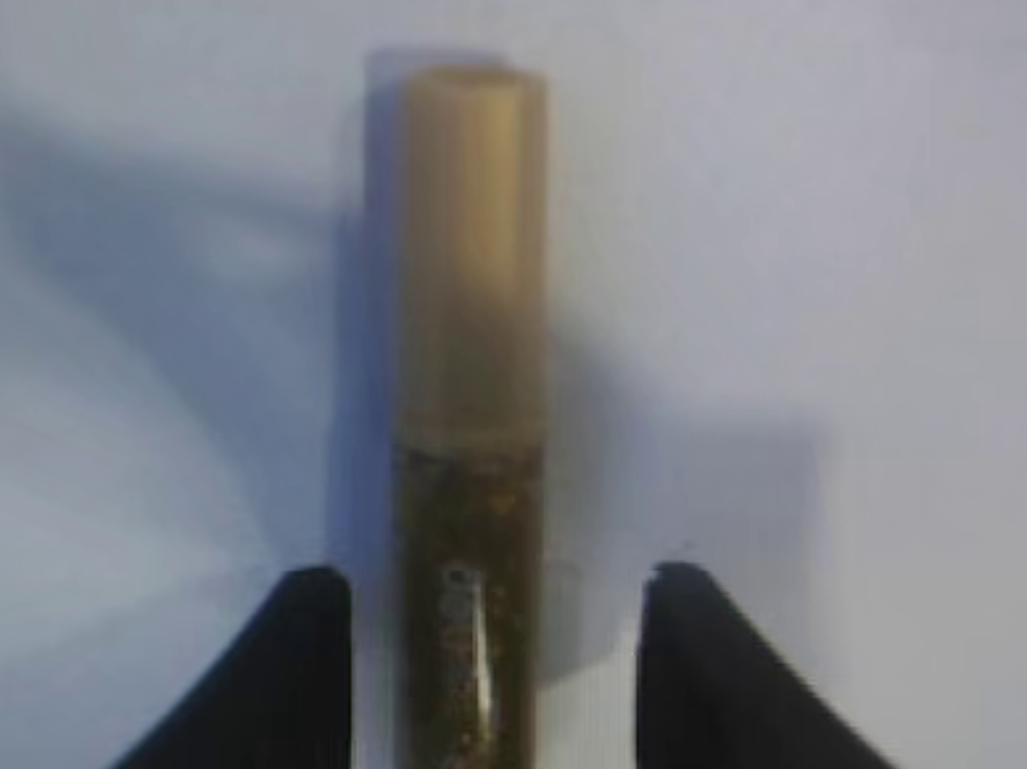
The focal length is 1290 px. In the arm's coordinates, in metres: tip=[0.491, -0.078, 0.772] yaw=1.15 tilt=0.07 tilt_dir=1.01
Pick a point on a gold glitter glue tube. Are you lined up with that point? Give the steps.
Gold glitter glue tube: pixel (465, 519)
Where the gripper would land: (498, 656)
Error right in the image ≈ -0.004 m
Error up in the image ≈ 0.017 m
Image right, in the arm's axes = (cos(yaw), sin(yaw)) = (cos(1.15), sin(1.15)) = (0.408, 0.913)
Image up, in the arm's axes = (-sin(yaw), cos(yaw)) = (-0.913, 0.408)
Move = error right × image right + error up × image up = -0.004 × (0.408, 0.913) + 0.017 × (-0.913, 0.408) = (-0.017, 0.003) m
New position = tip + move = (0.491, -0.078) + (-0.017, 0.003) = (0.474, -0.075) m
Distance to move = √((-0.017)² + 0.003²) = 0.017 m
Lined up (within 0.02 m)? 0.017 < 0.02, so yes
